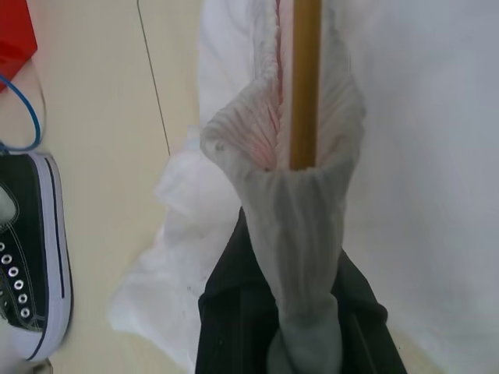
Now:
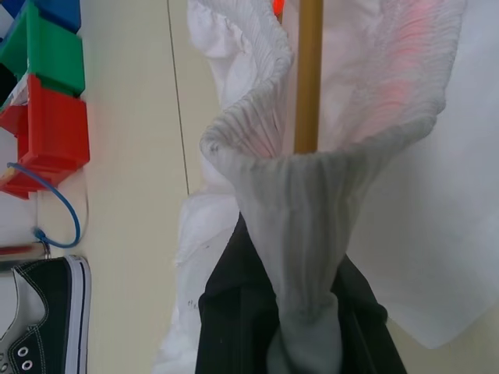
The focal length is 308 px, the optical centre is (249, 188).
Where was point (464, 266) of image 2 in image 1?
[435, 40]
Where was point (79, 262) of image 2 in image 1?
[43, 157]
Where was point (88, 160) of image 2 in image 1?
[36, 48]
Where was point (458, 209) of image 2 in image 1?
out of view
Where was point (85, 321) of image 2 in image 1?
[60, 216]
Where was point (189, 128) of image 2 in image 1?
out of view
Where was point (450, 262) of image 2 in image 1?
[421, 40]
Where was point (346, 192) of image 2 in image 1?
on the gripper
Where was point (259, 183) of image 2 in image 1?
moved
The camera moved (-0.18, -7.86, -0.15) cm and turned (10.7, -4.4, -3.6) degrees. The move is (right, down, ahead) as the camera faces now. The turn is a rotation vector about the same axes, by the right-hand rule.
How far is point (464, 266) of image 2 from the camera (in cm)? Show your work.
Match in image 1: (435, 40)
Lens distortion: small
Corrected for the turn = (435, 40) rotated by (-10.7, 4.4, 3.6) degrees = (462, 112)
Parallax in y = 112 − 266 = -154 px
Pixels from centre = 112 − 188 = -76 px
Depth = (focal length × move down − pixels from centre × move ahead) ÷ parallax = (308 × (-7.86) − (-76) × (-0.15)) ÷ (-154) = (-2420.88 − 11.4) ÷ (-154) = -2432.28 ÷ (-154) = 15.8 cm
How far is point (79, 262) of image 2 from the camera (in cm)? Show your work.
Match in image 1: (43, 157)
Lens distortion: small
Corrected for the turn = (43, 157) rotated by (-10.7, 4.4, 3.6) degrees = (77, 203)
Parallax in y = 203 − 262 = -59 px
Pixels from centre = 203 − 188 = 15 px
Depth = (focal length × move down − pixels from centre × move ahead) ÷ parallax = (308 × (-7.86) − 15 × (-0.15)) ÷ (-59) = (-2420.88 − (-2.25)) ÷ (-59) = -2418.63 ÷ (-59) = 41.0 cm
